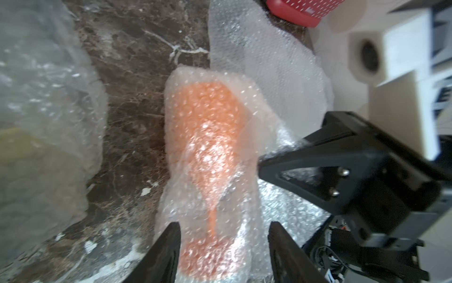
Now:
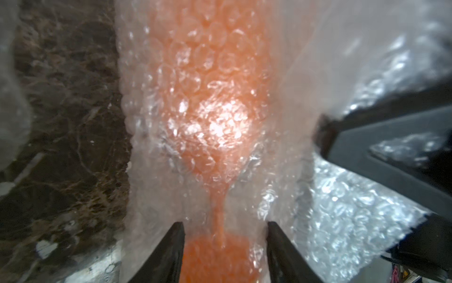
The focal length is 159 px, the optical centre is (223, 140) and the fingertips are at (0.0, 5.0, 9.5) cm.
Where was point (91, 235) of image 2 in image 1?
[117, 239]
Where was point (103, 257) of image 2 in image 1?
[123, 256]
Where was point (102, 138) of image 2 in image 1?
[128, 173]
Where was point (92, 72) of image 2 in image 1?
[125, 132]
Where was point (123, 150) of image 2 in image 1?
[140, 180]
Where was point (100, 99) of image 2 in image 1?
[128, 148]
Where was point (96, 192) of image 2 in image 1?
[122, 209]
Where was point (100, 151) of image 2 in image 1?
[126, 182]
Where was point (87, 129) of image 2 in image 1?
[119, 168]
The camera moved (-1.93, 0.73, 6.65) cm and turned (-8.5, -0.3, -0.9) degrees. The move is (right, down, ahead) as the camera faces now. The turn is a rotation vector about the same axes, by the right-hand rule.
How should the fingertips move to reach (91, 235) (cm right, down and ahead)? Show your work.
Same point in image 1: (117, 239)
Lens distortion: small
Corrected for the turn = (117, 239) rotated by (8.5, 0.3, 0.9) degrees = (125, 207)
Shift in x = 125 - 91 = 34 px
Pixels from centre = 125 - 223 = -98 px
Depth = (focal length · move right - pixels from centre · move ahead) / shift = (159 · (-1.93) - (-98) · 6.65) / 34 = (-306.87 - (-651.7)) / 34 = 344.83 / 34 = 10.1 cm
Right of the camera ≈ -8.5 cm
Down from the camera ≈ 5.7 cm
From the fingertips = (right, down, depth) - fingertips = (-8.5, 5.7, 10.1) - (0.0, 5.0, 9.5) = (-8.5, 0.7, 0.6) cm
Between the fingers? no
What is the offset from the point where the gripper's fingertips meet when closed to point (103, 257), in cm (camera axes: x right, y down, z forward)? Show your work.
Same point in image 1: (123, 256)
Lens distortion: small, but non-square pixels can throw off triangulation
Depth ≈ 11.0 cm
Right of the camera ≈ -8.4 cm
Down from the camera ≈ 7.6 cm
From the fingertips = (right, down, depth) - fingertips = (-8.4, 7.6, 11.0) - (0.0, 5.0, 9.5) = (-8.4, 2.6, 1.5) cm
Between the fingers? no
